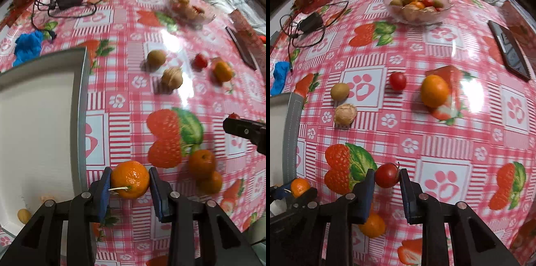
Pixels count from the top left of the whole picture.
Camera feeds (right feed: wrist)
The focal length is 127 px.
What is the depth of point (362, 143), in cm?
16.1
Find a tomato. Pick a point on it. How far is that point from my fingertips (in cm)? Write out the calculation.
Where the fingertips would meet: pixel (388, 174), depth ≈ 12.9 cm
Tomato: pixel (387, 176), depth ≈ 10.7 cm
Forward = object depth − fingertip depth = 10.7 − 12.9 = -2.2 cm
Right of the fingertips ≈ -0.1 cm
Down from the fingertips ≈ -0.5 cm
Total distance = √(forward² + right² + down²) = √((-2.2)² + (-0.1)² + (-0.5)²) = 2.3 cm
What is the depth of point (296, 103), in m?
0.17
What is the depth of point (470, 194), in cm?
12.8
